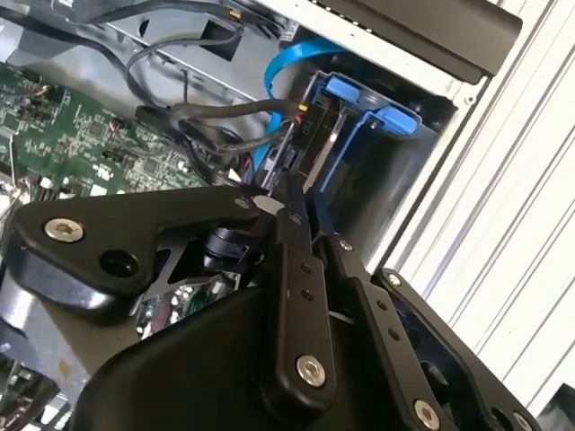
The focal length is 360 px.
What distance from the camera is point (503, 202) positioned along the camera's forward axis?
1.081 feet

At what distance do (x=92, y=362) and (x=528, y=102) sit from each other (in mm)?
373

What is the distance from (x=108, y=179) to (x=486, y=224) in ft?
1.178

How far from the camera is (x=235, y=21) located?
0.707 feet

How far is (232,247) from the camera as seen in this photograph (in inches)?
4.26

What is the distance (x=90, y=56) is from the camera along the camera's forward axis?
1.064 ft

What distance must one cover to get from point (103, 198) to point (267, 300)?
0.151 feet

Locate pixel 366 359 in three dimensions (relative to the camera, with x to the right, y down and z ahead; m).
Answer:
(0.018, 0.033, 0.080)

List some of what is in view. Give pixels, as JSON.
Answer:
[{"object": "flat blue cable", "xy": [287, 63]}]

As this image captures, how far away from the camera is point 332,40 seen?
16.1 centimetres

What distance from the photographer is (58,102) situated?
0.321 metres

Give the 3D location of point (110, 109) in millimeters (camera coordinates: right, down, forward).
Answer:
(-162, -96, 326)

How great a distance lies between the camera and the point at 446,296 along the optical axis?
1.150 feet

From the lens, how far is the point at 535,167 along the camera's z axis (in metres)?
0.321

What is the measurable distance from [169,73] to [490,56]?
0.265m

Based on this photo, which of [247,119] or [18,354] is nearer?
[18,354]

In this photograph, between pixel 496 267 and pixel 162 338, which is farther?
pixel 496 267

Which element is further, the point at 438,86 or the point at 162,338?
the point at 438,86
